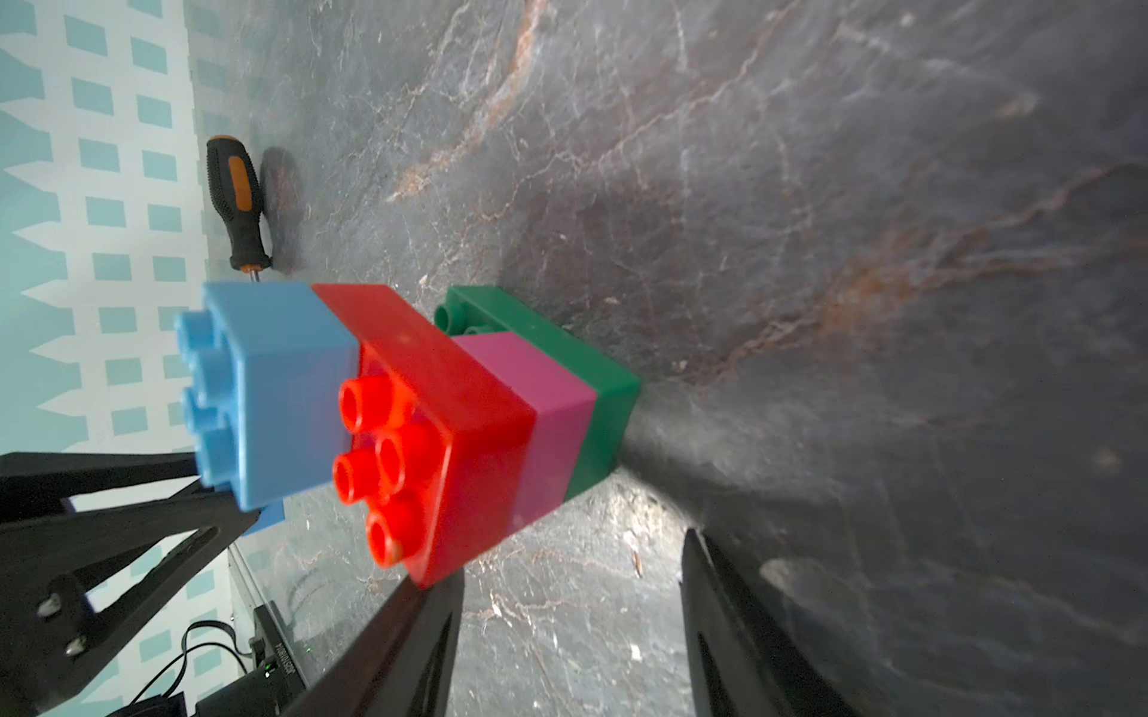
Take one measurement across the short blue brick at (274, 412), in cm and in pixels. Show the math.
True size ≈ 4.2 cm
Endpoints: (262, 284), (283, 497)
Size in pixels = √((283 − 262)² + (497 − 284)²) = 214 px
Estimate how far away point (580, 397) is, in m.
0.087
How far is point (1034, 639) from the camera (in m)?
0.062
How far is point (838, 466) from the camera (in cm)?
7.7
